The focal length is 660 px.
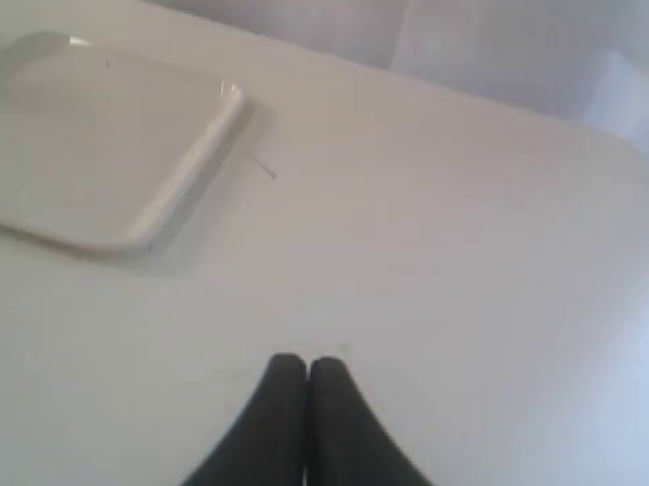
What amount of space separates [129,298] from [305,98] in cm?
29.6

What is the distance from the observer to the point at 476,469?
29.5 cm

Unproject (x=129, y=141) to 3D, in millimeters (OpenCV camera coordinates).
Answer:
(-136, -71, 458)

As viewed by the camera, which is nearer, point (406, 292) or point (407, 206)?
point (406, 292)

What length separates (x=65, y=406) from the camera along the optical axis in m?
0.279

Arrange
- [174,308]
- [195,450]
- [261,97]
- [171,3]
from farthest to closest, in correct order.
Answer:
1. [171,3]
2. [261,97]
3. [174,308]
4. [195,450]

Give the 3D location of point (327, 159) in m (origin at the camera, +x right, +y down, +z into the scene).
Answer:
(0.002, -0.063, 0.494)

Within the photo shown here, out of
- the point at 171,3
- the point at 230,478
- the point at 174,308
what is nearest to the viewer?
the point at 230,478

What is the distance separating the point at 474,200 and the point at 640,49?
0.266 meters

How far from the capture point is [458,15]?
628 mm

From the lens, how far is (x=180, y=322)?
0.330 metres

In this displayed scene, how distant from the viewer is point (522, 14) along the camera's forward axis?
61.7 cm

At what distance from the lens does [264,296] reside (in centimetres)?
35.8

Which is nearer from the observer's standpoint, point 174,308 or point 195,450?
point 195,450

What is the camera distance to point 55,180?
402mm

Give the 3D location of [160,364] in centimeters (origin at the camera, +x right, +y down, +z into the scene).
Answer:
(-7.6, 5.6, 30.7)

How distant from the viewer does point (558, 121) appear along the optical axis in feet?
2.110

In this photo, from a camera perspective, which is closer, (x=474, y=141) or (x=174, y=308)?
(x=174, y=308)

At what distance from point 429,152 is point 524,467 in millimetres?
291

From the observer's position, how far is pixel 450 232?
17.47 inches

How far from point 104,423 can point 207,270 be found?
11.0 centimetres

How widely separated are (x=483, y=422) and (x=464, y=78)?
42.8 centimetres
